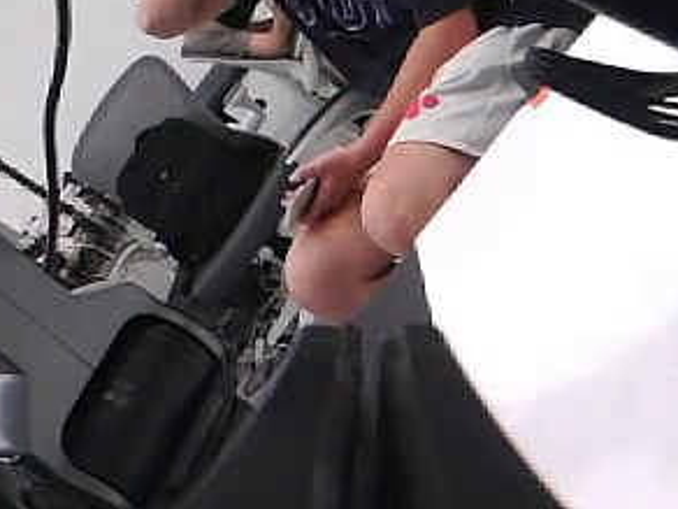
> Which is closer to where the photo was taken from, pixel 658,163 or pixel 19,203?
pixel 658,163
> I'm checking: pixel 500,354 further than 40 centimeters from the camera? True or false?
true
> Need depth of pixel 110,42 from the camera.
382.2 centimeters
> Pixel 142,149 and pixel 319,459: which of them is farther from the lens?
pixel 142,149
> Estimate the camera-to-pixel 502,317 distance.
59.8 centimeters
